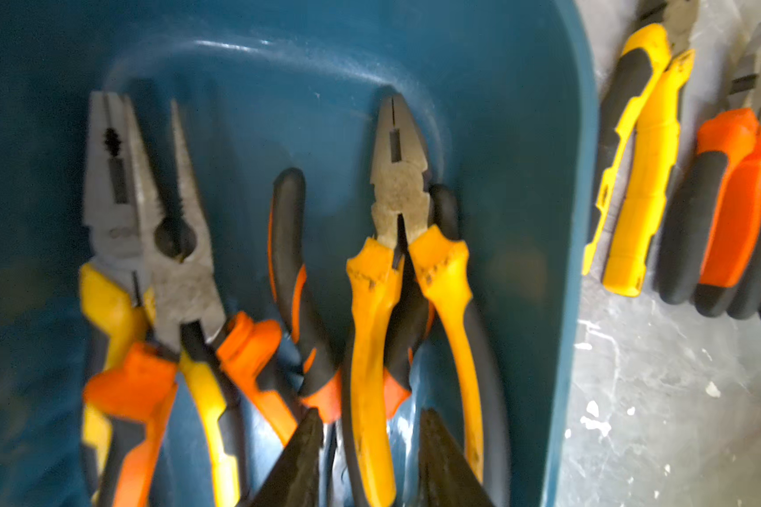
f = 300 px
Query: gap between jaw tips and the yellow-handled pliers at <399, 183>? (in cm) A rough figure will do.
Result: 8 cm.
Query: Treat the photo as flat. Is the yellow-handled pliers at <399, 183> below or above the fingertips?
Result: Above.
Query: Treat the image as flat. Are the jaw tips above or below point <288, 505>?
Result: Above.
